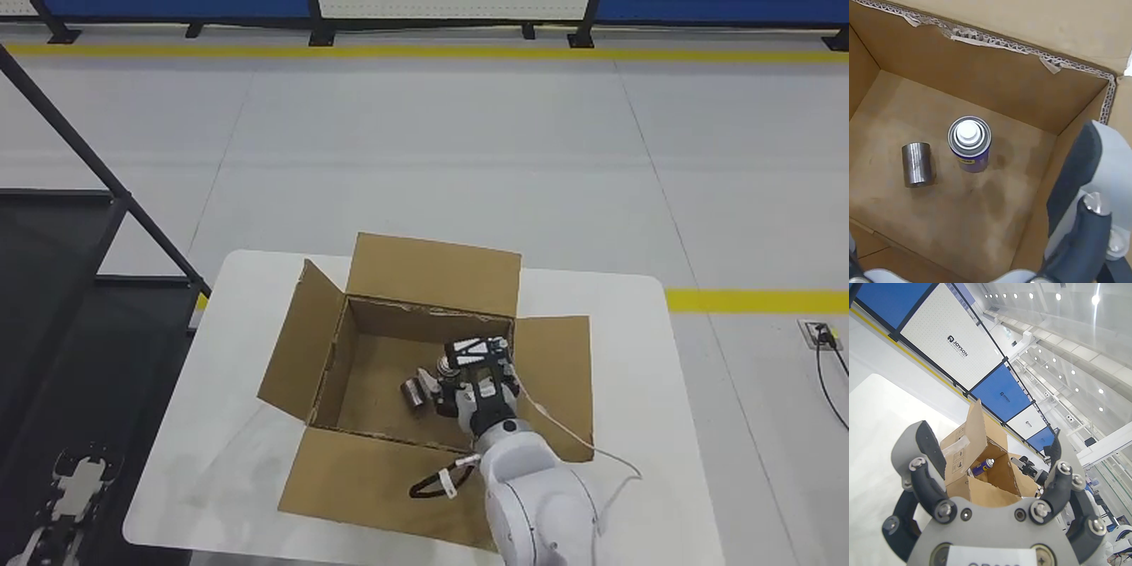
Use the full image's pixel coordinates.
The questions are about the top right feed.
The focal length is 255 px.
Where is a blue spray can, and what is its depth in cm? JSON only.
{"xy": [969, 148], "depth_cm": 24.0}
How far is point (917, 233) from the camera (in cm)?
32.3
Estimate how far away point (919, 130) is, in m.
0.369
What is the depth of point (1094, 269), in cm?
6.5
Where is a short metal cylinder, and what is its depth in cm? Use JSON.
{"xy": [917, 164], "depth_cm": 31.1}
